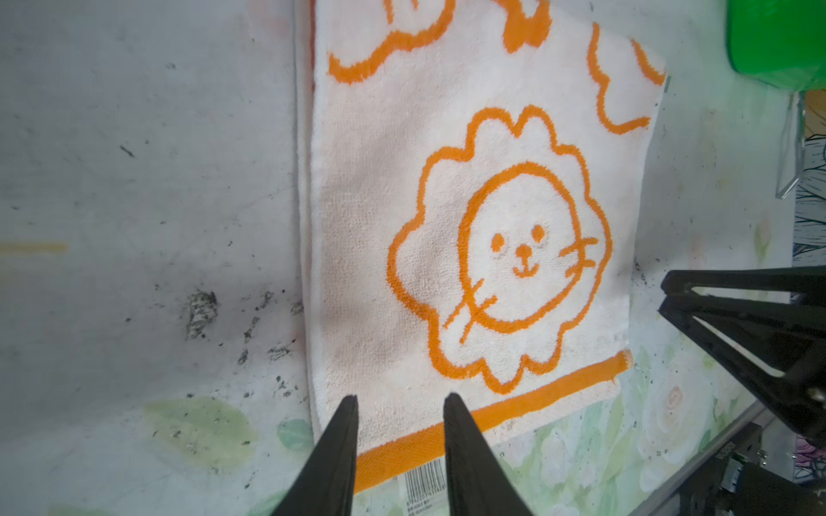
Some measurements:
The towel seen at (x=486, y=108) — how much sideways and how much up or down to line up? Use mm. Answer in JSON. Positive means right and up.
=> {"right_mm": 48, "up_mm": 81}
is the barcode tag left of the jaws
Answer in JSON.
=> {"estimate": false}
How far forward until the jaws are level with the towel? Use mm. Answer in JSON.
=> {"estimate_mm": 111}
